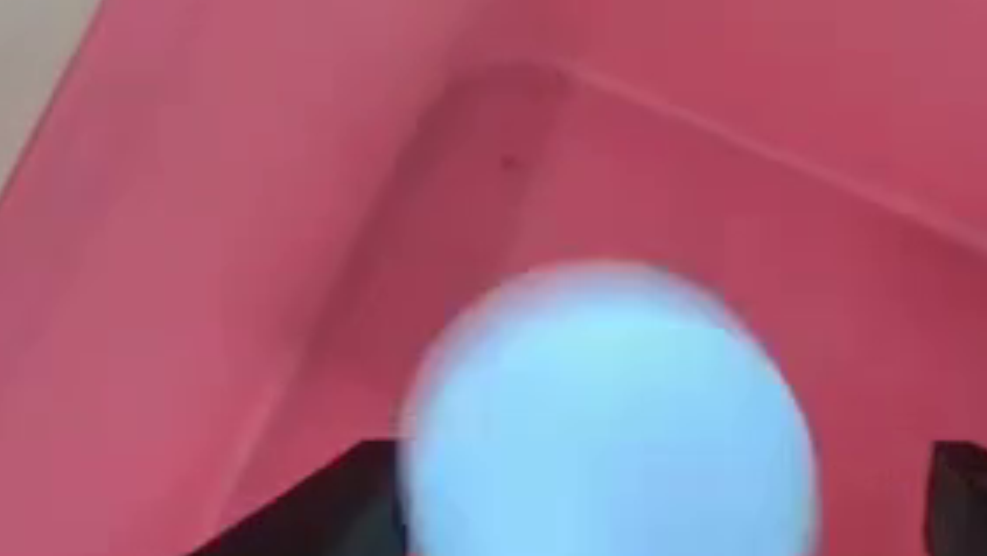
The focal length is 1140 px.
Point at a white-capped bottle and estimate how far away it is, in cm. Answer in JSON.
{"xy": [607, 491], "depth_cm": 9.8}
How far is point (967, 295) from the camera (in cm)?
16.6
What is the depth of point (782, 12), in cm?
13.5
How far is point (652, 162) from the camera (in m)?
0.177
